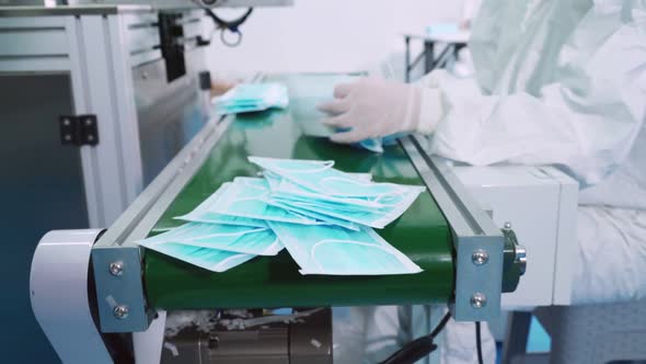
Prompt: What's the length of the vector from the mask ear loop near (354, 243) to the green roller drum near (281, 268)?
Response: About 72 mm.

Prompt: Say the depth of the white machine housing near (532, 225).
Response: About 1009 mm.

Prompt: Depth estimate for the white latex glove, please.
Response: About 1160 mm.

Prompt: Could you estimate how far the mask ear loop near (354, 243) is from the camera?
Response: About 820 mm.

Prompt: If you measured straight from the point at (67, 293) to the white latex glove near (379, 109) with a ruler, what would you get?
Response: About 514 mm.

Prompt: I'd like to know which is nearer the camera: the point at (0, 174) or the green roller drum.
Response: The green roller drum.

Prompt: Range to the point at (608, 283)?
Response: About 1222 mm.

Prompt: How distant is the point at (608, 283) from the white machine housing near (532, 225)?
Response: About 281 mm.

